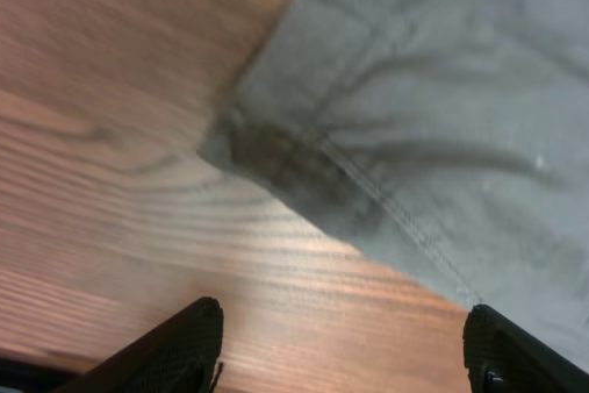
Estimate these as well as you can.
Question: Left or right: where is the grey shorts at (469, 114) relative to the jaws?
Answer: Should be right.

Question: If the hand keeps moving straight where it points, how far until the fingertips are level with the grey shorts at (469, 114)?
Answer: About 13.1 centimeters along the axis.

